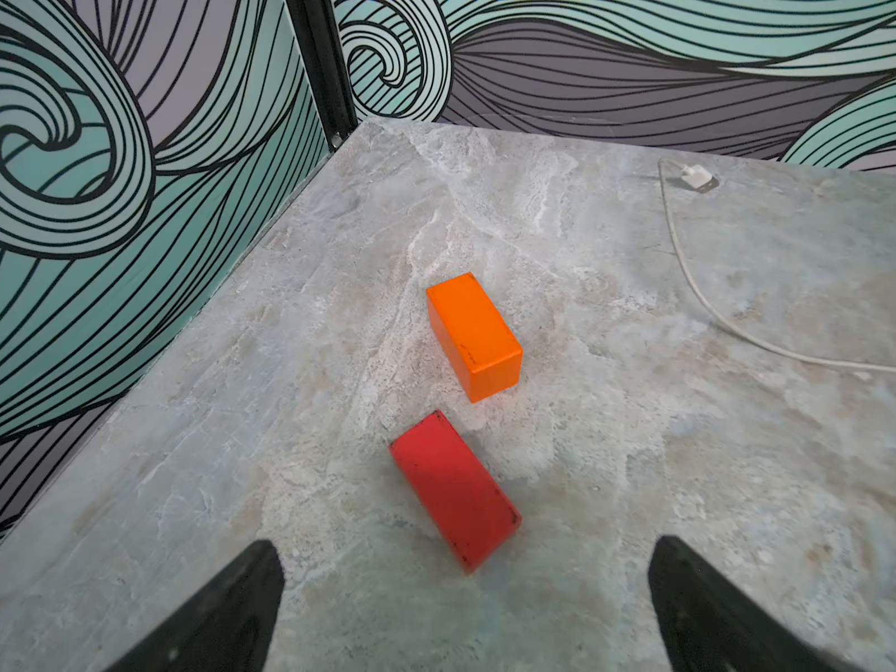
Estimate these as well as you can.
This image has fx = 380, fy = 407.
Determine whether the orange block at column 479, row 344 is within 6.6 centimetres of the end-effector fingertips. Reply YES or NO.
NO.
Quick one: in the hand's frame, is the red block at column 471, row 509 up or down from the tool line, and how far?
Shift 41 millimetres down.
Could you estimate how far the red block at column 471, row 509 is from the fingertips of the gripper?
I estimate 64 millimetres.
